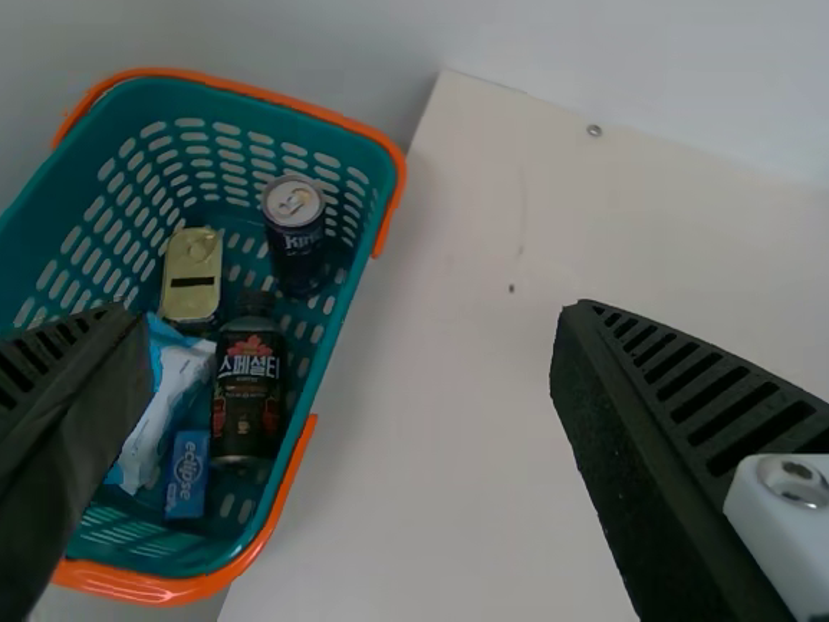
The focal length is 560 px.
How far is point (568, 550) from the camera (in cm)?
39.8
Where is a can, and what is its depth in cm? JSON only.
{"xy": [292, 198], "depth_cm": 48.7}
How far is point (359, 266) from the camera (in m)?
0.410
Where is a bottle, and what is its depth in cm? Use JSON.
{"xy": [250, 385], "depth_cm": 49.6}
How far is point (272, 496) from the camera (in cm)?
34.0
